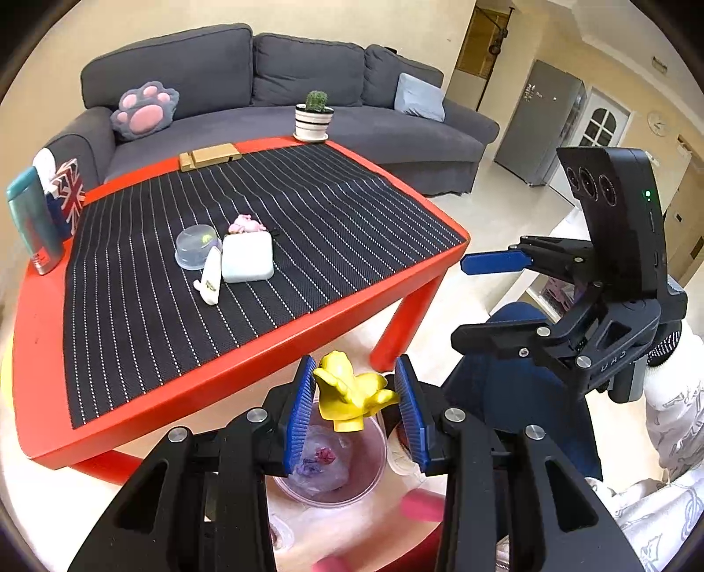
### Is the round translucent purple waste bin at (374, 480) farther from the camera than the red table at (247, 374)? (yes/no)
Yes.

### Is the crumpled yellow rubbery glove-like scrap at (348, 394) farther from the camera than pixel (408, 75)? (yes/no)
No.

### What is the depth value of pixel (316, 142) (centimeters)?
58.0

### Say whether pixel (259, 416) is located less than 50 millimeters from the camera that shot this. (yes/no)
No.

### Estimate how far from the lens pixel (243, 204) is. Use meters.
0.351

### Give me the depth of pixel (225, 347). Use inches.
8.5

